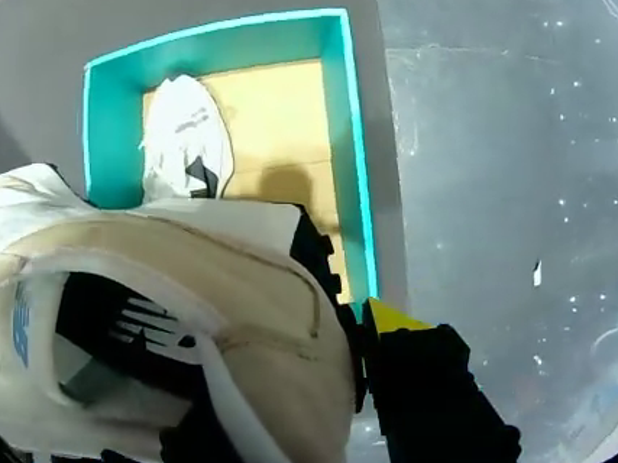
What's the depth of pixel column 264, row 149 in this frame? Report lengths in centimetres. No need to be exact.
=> Around 40 cm.
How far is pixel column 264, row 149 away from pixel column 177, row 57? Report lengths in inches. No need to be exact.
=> Around 7 in.
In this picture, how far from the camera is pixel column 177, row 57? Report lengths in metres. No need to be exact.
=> Around 0.29 m.
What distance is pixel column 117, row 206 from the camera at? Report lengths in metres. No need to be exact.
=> Around 0.33 m.
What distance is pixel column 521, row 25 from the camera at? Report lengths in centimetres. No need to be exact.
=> Around 103 cm.
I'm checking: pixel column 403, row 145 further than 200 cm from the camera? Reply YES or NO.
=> NO.
